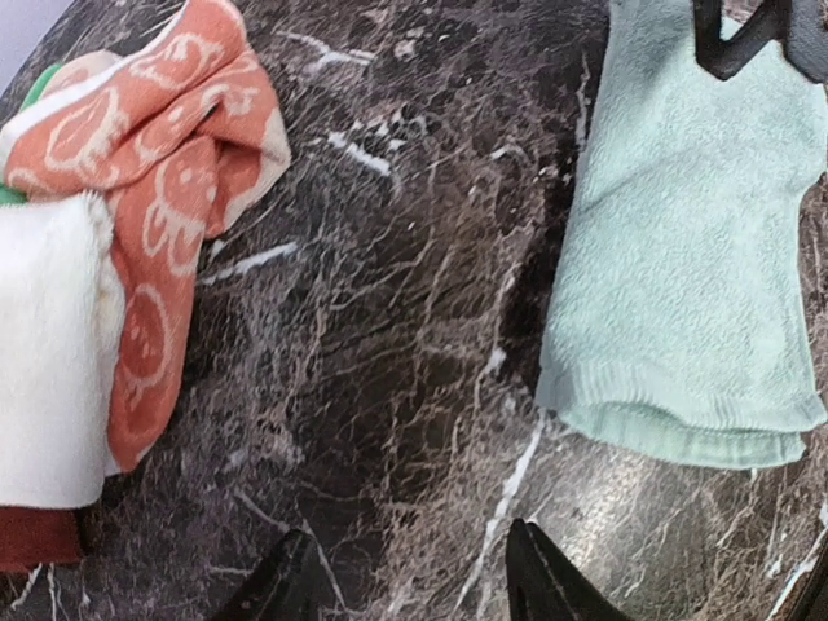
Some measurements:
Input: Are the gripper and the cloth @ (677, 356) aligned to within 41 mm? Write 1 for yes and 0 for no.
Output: 0
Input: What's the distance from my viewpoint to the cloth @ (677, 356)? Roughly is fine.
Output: 144 mm
